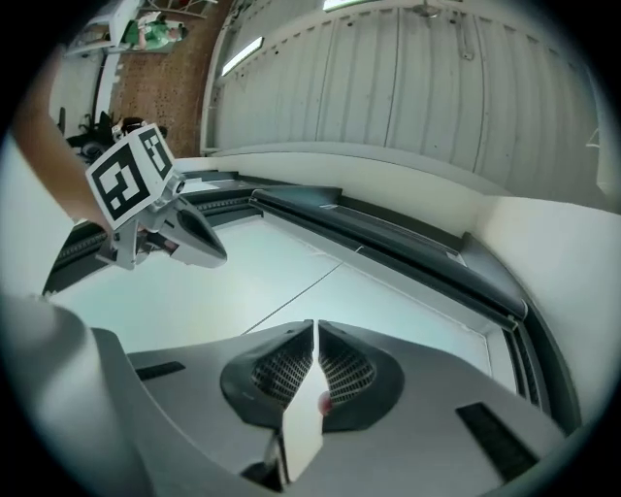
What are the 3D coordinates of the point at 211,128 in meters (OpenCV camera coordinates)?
(-2.347, -2.778, 2.367)

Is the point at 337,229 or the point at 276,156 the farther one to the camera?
the point at 276,156

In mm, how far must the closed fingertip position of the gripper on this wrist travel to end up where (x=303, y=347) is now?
22

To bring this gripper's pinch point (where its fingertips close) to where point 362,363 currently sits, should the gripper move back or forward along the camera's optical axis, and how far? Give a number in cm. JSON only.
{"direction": "back", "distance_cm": 4.6}

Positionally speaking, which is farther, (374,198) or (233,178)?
(233,178)

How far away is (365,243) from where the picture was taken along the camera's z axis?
297mm

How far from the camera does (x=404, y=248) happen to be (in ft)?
0.85

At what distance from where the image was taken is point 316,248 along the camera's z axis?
409 millimetres

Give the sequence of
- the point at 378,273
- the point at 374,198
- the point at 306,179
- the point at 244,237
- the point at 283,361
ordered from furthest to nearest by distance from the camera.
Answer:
the point at 306,179 → the point at 374,198 → the point at 244,237 → the point at 378,273 → the point at 283,361

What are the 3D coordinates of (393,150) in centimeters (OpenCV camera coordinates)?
(54.2, -67.0, 81.0)

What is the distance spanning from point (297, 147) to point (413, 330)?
1.57 m

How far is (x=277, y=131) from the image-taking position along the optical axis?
5.053ft

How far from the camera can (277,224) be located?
19.16 inches

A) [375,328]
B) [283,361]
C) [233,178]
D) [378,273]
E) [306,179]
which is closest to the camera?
[283,361]

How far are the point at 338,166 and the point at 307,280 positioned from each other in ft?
3.36

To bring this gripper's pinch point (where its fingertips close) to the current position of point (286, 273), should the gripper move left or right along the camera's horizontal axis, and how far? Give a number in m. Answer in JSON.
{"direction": "left", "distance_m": 0.050}

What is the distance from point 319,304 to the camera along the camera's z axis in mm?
250

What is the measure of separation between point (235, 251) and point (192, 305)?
17.1 centimetres

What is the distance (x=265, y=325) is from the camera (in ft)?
0.64

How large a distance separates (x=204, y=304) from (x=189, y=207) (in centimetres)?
15.4

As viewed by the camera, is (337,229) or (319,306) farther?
(337,229)

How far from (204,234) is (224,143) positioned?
3.52m

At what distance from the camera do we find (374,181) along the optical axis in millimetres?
903

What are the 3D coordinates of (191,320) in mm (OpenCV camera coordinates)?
(-181, 106, 168)

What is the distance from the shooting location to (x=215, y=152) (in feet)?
7.86

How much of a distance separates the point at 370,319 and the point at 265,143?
7.586ft

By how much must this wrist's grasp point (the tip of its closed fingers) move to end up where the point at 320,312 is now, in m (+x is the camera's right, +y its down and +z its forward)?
(0.019, 0.052, 0.129)
